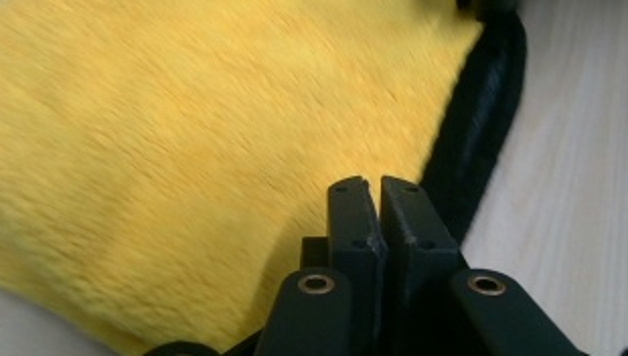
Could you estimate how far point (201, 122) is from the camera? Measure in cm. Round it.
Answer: About 14 centimetres
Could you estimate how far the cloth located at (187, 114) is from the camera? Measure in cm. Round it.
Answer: About 14 centimetres
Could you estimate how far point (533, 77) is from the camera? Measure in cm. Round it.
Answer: About 19 centimetres
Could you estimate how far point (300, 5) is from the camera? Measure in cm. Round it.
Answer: About 18 centimetres
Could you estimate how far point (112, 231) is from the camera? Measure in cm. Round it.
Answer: About 12 centimetres
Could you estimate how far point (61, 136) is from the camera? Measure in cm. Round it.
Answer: About 13 centimetres
